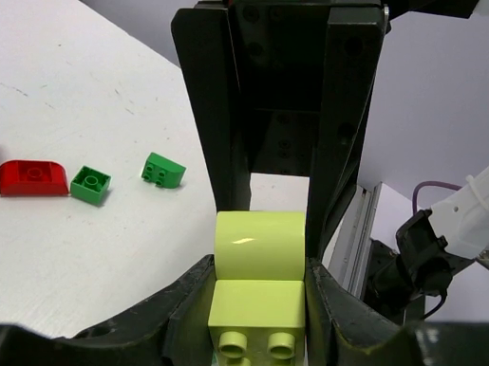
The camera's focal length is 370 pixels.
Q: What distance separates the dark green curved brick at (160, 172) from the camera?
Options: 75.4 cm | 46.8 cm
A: 46.8 cm
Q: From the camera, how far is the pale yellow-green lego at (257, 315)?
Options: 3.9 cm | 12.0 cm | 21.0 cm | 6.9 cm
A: 12.0 cm
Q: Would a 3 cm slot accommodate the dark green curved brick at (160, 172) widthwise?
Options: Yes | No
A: No
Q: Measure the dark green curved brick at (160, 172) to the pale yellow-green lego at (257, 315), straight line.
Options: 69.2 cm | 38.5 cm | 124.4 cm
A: 38.5 cm
